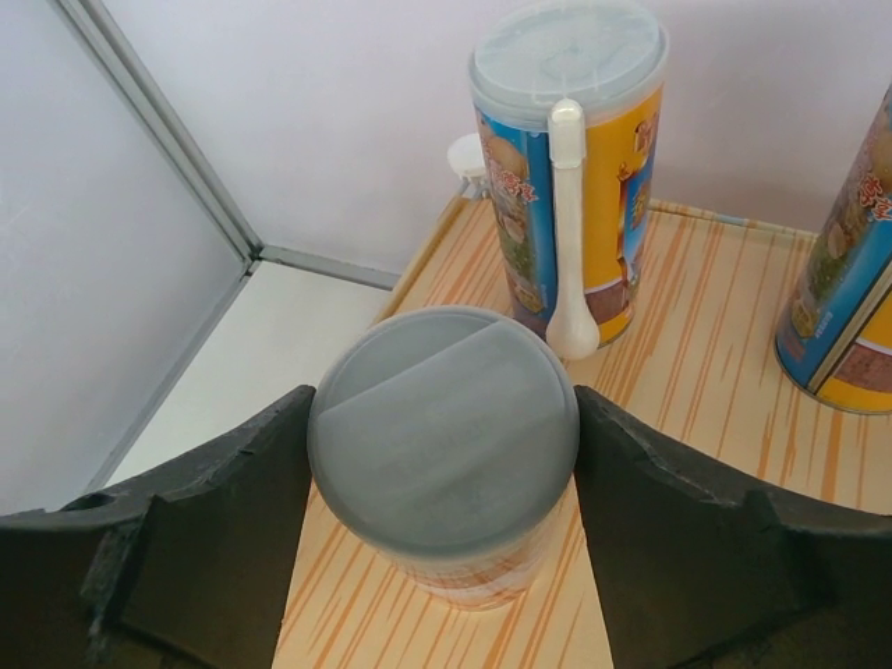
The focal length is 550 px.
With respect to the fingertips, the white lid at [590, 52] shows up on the right side of the frame.
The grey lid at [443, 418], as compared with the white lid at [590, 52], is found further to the left in the image.
